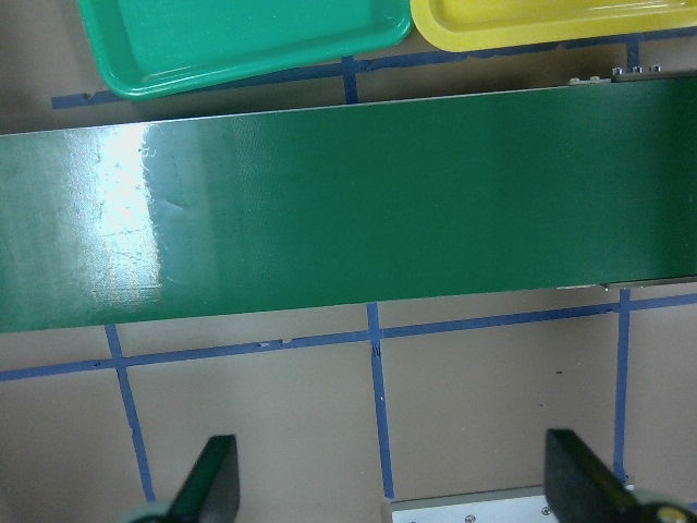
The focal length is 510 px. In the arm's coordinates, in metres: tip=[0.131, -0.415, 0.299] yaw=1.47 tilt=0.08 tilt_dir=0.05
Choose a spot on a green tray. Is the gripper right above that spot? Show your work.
Green tray: pixel (156, 48)
Going straight down, the gripper lands at: (362, 277)
Error right in the picture ≈ -0.162 m
Error up in the picture ≈ 0.181 m
Picture right, in the arm's axes = (cos(yaw), sin(yaw)) = (cos(1.47), sin(1.47)) = (0.101, 0.995)
Picture up, in the arm's axes = (-sin(yaw), cos(yaw)) = (-0.995, 0.101)
Move = error right * picture right + error up * picture up = -0.162 * (0.101, 0.995) + 0.181 * (-0.995, 0.101) = (-0.196, -0.143) m
New position = tip + move = (0.131, -0.415) + (-0.196, -0.143) = (-0.065, -0.558) m
Distance to move = sqrt((-0.196)^2 + (-0.143)^2) = 0.243 m
Lined up (within 0.02 m)? 0.243 >= 0.02, so no
